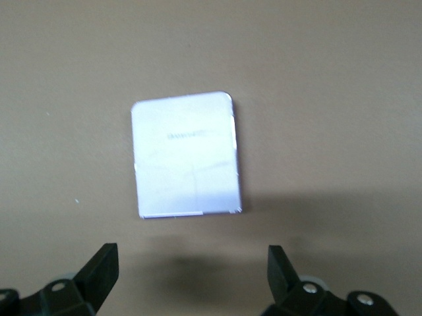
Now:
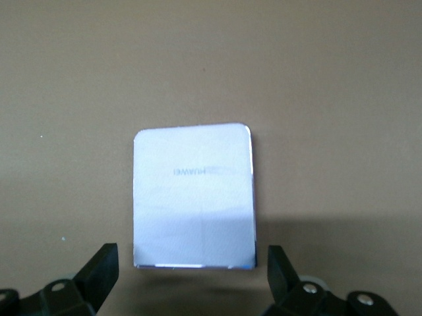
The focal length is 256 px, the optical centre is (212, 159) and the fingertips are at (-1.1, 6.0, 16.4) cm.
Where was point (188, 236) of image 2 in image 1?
[183, 190]
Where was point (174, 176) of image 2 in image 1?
[168, 140]
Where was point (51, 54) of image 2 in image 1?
[48, 37]
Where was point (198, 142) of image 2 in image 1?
[187, 110]
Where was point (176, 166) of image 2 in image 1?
[169, 132]
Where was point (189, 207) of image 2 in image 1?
[182, 165]
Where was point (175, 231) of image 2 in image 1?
[172, 186]
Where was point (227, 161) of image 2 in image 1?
[212, 125]
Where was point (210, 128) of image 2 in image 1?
[197, 97]
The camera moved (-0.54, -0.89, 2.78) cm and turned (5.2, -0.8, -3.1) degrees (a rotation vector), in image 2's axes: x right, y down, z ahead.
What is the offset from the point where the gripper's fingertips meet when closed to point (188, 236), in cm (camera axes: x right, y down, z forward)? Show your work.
In image 1: (183, 190)
Lens distortion: small
Without the rotation = (183, 190) rotated by (-5.2, 0.8, 3.1) degrees = (184, 212)
Shift in y = 212 − 236 = -24 px
Pixels from centre = 212 − 159 = 53 px
Depth = (focal length × move down − pixels from centre × move ahead) ÷ shift = (256 × (-0.89) − 53 × 2.78) ÷ (-24) = (-227.84 − 147.34) ÷ (-24) = -375.18 ÷ (-24) = 15.6 cm
Right of the camera = (x − centre x) × depth ÷ focal length = (188 − 212) × 15.6 ÷ 256 = -1.5 cm
Down from the camera = (y − centre y) × depth ÷ focal length = (236 − 159) × 15.6 ÷ 256 = 4.7 cm
From the fingertips = (right, down, depth) − fingertips = (-1.5, 4.7, 15.6) − (-1.1, 6.0, 16.4) = (-0.4, -1.3, -0.8) cm
Between the fingers? maybe
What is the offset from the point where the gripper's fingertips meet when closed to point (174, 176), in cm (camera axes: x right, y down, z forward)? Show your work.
In image 1: (168, 140)
Lens distortion: small
Without the rotation = (168, 140) rotated by (-5.2, 0.8, 3.1) degrees = (172, 161)
Shift in y = 161 − 176 = -15 px
Pixels from centre = 161 − 159 = 2 px
Depth = (focal length × move down − pixels from centre × move ahead) ÷ shift = (256 × (-0.89) − 2 × 2.78) ÷ (-15) = (-227.84 − 5.56) ÷ (-15) = -233.4 ÷ (-15) = 15.6 cm
Right of the camera = (x − centre x) × depth ÷ focal length = (174 − 212) × 15.6 ÷ 256 = -2.3 cm
Down from the camera = (y − centre y) × depth ÷ focal length = (176 − 159) × 15.6 ÷ 256 = 1.0 cm
From the fingertips = (right, down, depth) − fingertips = (-2.3, 1.0, 15.6) − (-1.1, 6.0, 16.4) = (-1.2, -5.0, -0.8) cm
Between the fingers? no
